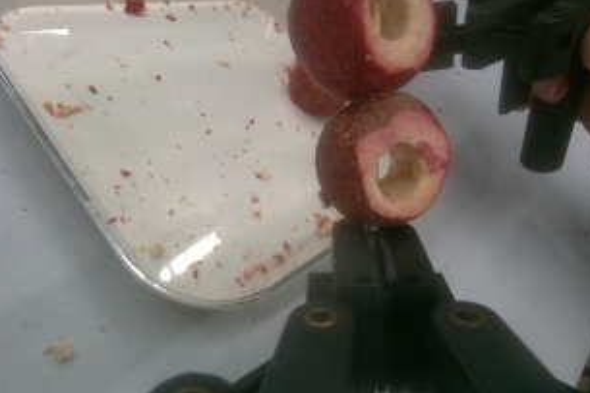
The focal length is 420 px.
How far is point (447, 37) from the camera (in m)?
0.154
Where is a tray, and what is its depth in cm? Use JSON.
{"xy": [147, 93], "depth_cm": 16.2}
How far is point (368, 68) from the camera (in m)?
0.092
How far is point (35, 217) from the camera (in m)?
0.123
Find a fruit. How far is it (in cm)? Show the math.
Pixel: (382, 155)
Endpoints: (369, 222), (395, 91)
Size in the image = sqrt((395 - 369)^2 + (222 - 91)^2) = 134 px
Real size: about 3.2 cm
Depth = focal length * real size / size in the image = 420 * 3.2 / 134 = 10.0 cm
